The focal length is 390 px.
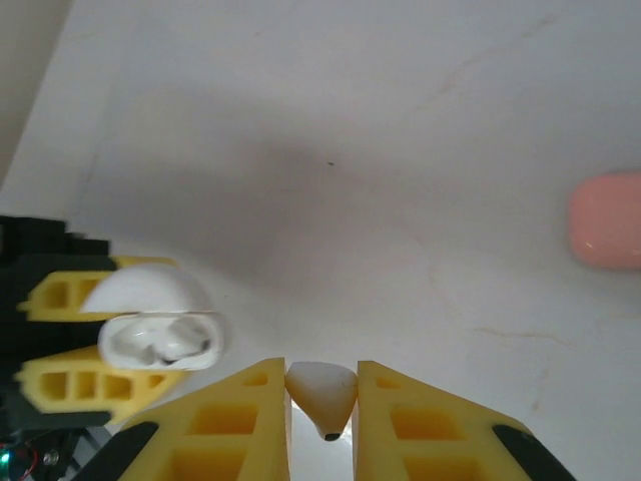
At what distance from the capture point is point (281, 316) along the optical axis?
277 millimetres

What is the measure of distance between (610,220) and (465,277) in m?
0.07

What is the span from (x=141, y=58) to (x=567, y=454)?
0.49 metres

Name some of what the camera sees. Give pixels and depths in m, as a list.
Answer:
- shut salmon-pink case [606, 218]: 0.178 m
- white case [160, 341]: 0.138 m

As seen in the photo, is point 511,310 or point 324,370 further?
point 511,310

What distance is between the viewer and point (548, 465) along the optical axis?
0.05 m

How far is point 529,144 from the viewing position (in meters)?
0.22

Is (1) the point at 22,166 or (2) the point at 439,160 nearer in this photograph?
(2) the point at 439,160

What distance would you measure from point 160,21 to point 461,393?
452 millimetres

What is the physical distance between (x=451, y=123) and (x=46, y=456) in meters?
0.44

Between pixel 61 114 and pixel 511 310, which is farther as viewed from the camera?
pixel 61 114

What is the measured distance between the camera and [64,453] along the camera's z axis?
1.174 feet

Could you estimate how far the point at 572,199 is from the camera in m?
0.20

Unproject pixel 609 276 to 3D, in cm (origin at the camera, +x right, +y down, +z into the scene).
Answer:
(14.3, 1.8, 19.0)

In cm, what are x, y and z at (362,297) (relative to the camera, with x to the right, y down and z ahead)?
(2.9, 3.7, 25.0)

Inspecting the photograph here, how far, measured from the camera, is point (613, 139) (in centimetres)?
19.9

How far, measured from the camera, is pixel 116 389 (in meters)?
0.15

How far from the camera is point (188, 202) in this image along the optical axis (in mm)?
345
